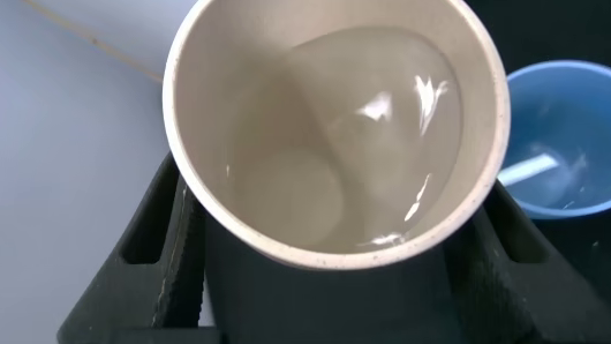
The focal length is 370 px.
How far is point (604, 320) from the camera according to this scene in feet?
0.225

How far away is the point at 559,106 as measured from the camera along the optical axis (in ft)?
0.744

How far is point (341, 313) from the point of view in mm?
309

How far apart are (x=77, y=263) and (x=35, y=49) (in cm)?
20.3

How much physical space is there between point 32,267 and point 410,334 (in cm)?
27.7

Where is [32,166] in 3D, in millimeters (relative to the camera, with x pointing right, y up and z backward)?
(-213, 4, -276)

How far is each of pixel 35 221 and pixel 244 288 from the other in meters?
0.183

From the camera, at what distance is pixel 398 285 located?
29.8cm

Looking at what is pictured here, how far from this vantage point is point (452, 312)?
0.279m

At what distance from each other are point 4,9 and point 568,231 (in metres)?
0.488

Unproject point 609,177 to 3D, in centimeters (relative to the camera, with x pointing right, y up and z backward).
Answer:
(17.0, -0.3, -21.8)

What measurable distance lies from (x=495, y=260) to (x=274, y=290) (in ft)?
0.922

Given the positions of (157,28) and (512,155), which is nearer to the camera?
(512,155)

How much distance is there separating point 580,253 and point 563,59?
144 mm

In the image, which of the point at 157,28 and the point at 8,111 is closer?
the point at 8,111

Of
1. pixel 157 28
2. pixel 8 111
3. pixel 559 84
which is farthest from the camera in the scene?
pixel 157 28

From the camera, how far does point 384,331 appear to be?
29.3 cm

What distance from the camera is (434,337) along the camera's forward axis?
0.280 m

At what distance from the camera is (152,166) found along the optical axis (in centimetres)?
39.0

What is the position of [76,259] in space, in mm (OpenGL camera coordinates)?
(-176, -67, -275)

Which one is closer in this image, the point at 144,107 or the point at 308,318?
the point at 308,318

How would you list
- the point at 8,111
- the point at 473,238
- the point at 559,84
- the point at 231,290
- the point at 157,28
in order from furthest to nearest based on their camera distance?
the point at 157,28, the point at 231,290, the point at 8,111, the point at 559,84, the point at 473,238

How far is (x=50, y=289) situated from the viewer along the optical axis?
25.0 centimetres
